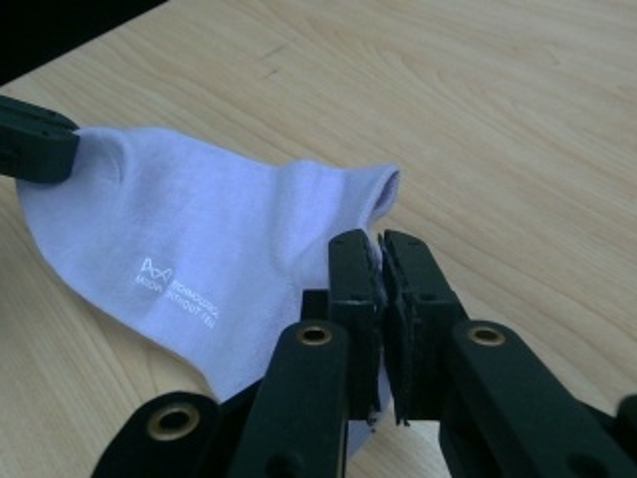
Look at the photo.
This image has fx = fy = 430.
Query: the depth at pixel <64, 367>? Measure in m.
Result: 0.190
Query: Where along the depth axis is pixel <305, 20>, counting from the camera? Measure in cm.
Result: 34.0
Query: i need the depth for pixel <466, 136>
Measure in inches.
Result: 9.4
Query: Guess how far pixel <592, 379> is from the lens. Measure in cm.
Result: 15.4
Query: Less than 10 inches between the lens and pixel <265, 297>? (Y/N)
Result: Y.
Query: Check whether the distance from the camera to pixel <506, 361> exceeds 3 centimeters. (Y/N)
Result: Y.
